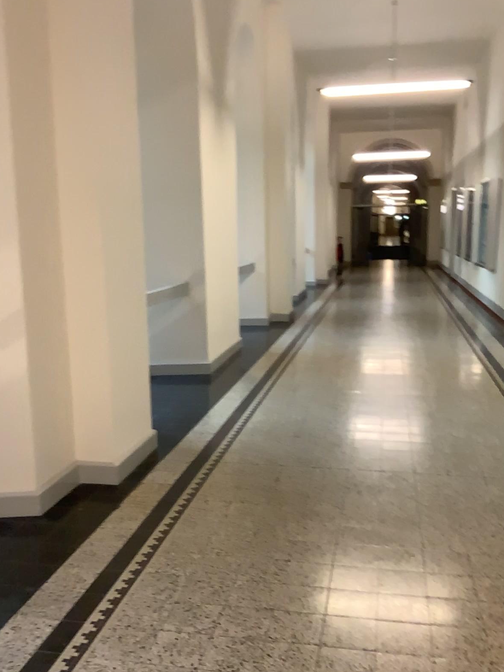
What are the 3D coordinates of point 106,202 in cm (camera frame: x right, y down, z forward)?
(-83, -76, 392)

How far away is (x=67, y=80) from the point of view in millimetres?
3664

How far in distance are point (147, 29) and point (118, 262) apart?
1951 mm

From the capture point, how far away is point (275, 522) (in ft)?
11.4

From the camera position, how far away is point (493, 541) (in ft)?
10.6

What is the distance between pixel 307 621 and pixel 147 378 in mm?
2437

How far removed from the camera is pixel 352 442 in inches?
184

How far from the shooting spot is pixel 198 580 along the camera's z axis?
2929 mm

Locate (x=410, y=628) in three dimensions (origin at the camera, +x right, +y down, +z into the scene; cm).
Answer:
(59, 109, 255)

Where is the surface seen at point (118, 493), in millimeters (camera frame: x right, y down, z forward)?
(-763, 904, 3924)

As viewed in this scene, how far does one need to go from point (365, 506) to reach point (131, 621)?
1.49 m

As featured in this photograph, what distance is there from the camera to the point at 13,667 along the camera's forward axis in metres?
2.35

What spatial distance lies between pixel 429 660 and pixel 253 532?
3.91 ft

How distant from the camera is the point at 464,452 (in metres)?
4.45

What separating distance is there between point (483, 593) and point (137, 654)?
140 cm

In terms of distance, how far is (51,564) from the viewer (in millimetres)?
3116

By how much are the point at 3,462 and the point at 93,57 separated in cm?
223

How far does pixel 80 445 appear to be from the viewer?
4.02 m
